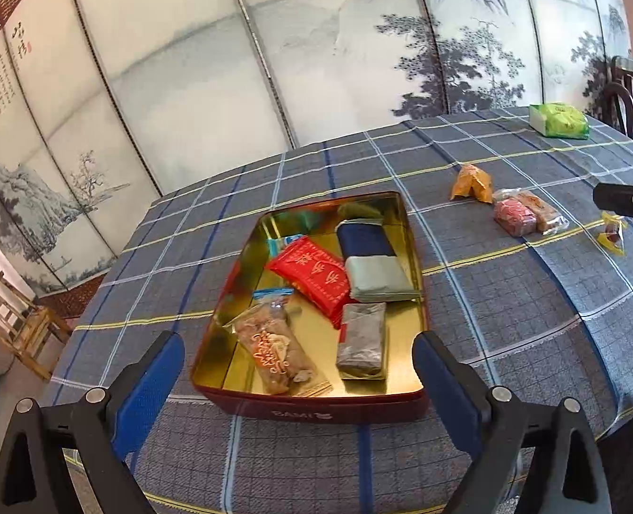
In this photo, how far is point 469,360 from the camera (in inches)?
7.85

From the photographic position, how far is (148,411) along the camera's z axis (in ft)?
0.229

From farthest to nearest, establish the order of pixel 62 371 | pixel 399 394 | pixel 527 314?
pixel 62 371, pixel 527 314, pixel 399 394

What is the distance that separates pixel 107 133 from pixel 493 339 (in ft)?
3.752

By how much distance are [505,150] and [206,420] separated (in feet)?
1.996

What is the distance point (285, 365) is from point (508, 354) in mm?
183

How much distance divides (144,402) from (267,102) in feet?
2.771

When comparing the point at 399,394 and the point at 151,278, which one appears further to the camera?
the point at 151,278

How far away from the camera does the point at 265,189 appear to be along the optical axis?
55.2 cm

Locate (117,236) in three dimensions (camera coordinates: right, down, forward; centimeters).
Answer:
(-88.0, -8.9, 106.9)

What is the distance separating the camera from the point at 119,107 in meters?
0.694

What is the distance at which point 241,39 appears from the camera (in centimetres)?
62.2

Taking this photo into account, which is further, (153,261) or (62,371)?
(153,261)

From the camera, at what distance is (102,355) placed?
305 mm

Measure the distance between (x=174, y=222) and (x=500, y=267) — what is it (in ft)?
1.926

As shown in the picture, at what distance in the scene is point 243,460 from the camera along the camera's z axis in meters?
0.181

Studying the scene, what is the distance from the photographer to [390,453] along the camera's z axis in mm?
164

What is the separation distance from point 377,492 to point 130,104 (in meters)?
1.057

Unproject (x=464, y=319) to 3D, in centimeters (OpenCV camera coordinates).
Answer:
(13.1, 5.5, 22.9)

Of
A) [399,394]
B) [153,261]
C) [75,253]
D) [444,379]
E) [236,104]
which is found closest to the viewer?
[444,379]

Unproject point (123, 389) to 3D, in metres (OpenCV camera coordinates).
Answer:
(-0.055, 0.039, 0.064)

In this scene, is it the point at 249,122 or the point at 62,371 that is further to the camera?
the point at 249,122

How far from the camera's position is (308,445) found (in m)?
0.183
